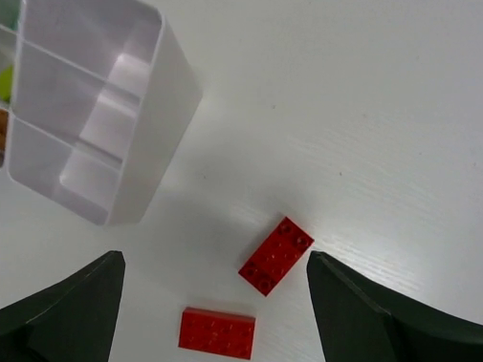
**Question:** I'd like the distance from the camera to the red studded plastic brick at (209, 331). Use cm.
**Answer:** Approximately 31.9 cm.

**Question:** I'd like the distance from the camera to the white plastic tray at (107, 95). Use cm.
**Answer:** Approximately 35.1 cm.

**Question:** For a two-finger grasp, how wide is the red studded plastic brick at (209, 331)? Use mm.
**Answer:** Roughly 33 mm.

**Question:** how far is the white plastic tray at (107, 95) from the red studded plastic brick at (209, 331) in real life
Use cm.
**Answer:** roughly 23.4 cm

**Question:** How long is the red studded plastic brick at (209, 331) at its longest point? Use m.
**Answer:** close to 0.062 m

